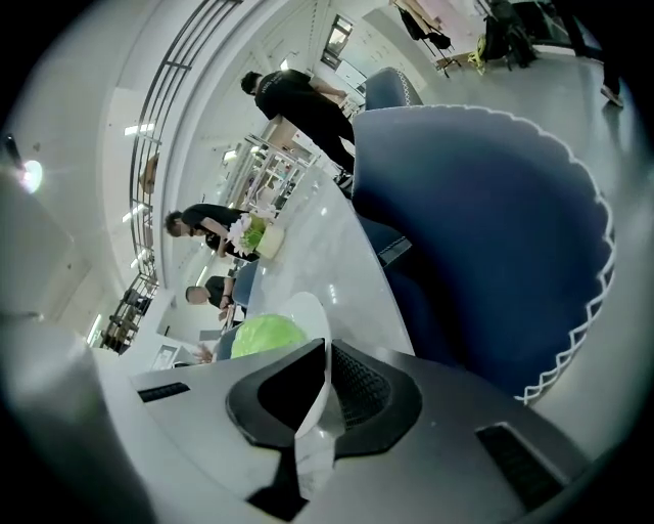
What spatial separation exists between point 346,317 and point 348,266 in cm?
6.4

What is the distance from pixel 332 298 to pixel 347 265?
0.047 meters

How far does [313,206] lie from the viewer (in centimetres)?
40.6

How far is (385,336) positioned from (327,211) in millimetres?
264

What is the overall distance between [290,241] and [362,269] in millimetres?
334

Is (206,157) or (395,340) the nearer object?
(395,340)

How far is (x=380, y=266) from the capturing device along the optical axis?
161 mm

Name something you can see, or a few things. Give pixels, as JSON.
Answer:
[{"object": "cabbage", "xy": [267, 335]}]

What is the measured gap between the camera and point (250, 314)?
23.13 inches

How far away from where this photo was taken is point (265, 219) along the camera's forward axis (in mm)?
543

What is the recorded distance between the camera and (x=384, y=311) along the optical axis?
0.443ft

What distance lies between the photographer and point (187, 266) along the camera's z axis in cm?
455.0

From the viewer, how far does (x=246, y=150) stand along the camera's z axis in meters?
1.961

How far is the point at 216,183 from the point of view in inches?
85.39

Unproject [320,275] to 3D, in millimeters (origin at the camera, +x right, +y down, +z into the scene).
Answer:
(-13, 15, 243)

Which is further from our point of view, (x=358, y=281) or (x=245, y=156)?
(x=245, y=156)

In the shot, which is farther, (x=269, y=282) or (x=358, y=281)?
(x=269, y=282)

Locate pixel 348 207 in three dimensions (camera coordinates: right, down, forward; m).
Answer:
(0.034, -0.099, 0.250)
